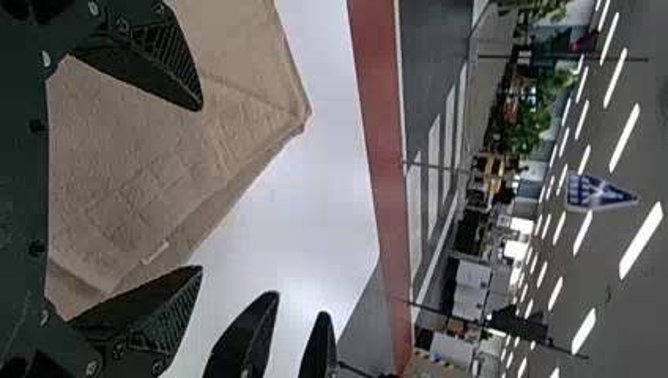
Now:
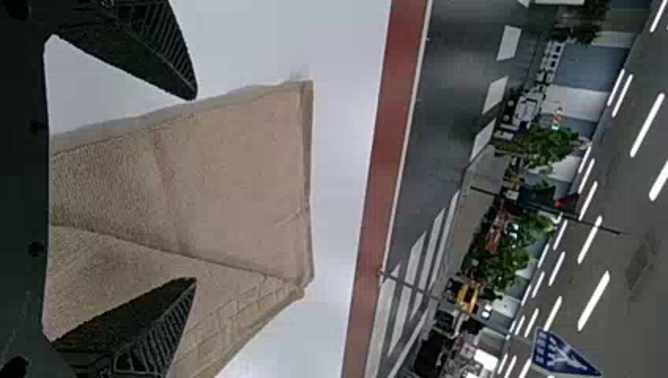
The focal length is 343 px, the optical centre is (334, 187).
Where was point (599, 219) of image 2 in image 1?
[624, 52]
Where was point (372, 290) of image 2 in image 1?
[398, 182]
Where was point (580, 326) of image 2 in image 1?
[611, 168]
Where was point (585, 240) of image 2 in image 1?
[610, 79]
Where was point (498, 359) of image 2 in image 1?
[534, 222]
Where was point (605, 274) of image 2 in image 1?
[635, 107]
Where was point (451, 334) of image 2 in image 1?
[484, 208]
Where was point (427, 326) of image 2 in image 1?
[460, 207]
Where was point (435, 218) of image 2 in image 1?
[447, 97]
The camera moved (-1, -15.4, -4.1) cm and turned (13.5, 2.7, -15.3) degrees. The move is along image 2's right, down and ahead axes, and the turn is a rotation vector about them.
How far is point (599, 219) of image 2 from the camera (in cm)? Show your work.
Same point in image 1: (624, 52)
Lens distortion: small
Corrected for the turn = (624, 52) rotated by (-13.5, -2.7, 15.3) degrees = (601, 213)
Parallax in y = 213 − 219 = -6 px, too small to triangulate
Estimated depth ≈ 722.3 cm
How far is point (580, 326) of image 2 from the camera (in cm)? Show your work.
Same point in image 1: (611, 168)
Lens distortion: small
Corrected for the turn = (611, 168) rotated by (-13.5, -2.7, 15.3) degrees = (580, 321)
Parallax in y = 321 − 326 = -5 px, too small to triangulate
Estimated depth ≈ 604.3 cm
